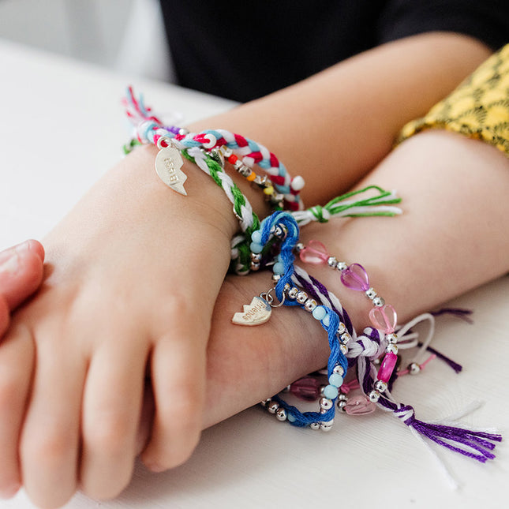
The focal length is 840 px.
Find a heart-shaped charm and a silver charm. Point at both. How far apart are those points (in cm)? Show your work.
Heart-shaped charm: pixel (253, 312), depth: about 29.4 cm
Silver charm: pixel (170, 166), depth: about 31.0 cm
Offset in the image plane: about 6.1 cm
Depth offset = 31.0 - 29.4 = 1.6 cm
Total distance = sqrt(offset in the image plane^2 + depth offset^2) = sqrt(6.1^2 + 1.6^2) = 6.3 cm
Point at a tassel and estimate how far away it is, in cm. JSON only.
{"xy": [352, 207], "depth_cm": 34.6}
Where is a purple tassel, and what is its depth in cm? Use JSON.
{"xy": [438, 430], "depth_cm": 28.9}
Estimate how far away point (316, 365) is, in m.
0.307
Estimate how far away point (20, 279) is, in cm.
26.3
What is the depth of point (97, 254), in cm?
27.8
